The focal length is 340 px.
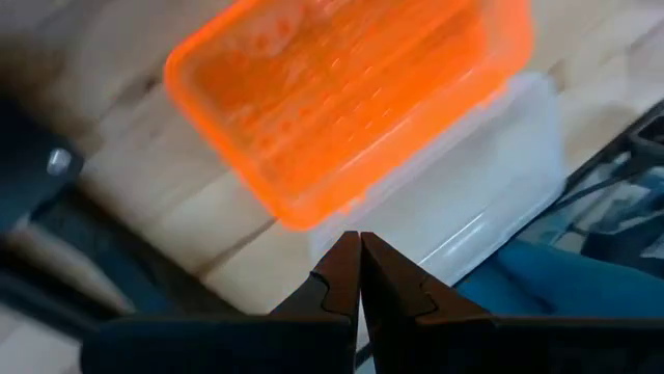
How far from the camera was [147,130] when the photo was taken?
19.9cm

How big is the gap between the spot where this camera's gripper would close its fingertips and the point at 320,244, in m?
0.174

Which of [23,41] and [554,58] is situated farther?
[554,58]

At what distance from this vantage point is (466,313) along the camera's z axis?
59 mm

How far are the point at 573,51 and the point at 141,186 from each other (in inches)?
14.22

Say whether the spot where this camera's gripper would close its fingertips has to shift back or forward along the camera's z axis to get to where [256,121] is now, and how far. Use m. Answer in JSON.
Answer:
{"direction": "forward", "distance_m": 0.111}

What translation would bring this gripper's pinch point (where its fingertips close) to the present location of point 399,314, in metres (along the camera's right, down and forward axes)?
(0.003, 0.005, -0.045)

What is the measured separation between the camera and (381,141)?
259 mm

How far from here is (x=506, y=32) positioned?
0.841 ft

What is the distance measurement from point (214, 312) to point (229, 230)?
6.6 centimetres

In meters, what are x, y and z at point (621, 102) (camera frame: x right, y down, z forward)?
(0.296, -0.091, 0.343)

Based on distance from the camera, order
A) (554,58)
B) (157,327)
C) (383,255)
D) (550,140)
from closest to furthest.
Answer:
(157,327) → (383,255) → (554,58) → (550,140)

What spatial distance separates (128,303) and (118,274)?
0.083 ft

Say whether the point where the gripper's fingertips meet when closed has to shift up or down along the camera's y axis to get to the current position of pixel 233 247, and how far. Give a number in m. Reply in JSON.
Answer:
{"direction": "down", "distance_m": 0.024}

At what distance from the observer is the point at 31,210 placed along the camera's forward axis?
0.182 metres

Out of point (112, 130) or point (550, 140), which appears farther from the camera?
point (550, 140)

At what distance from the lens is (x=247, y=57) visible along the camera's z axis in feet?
0.664

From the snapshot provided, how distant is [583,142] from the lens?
346 millimetres

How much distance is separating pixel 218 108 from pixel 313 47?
72 millimetres

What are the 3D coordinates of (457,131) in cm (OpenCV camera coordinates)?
(10.3, -5.0, 28.2)

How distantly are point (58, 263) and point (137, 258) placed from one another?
44 mm

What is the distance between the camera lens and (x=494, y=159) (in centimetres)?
31.1

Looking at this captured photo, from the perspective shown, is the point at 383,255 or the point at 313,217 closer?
the point at 383,255

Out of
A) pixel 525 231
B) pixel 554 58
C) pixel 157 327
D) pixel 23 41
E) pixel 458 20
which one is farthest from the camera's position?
pixel 525 231

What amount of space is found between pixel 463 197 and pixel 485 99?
9.2 cm

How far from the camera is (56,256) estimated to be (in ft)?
0.674

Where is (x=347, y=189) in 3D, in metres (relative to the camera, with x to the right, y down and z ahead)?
(0.010, -0.001, 0.267)
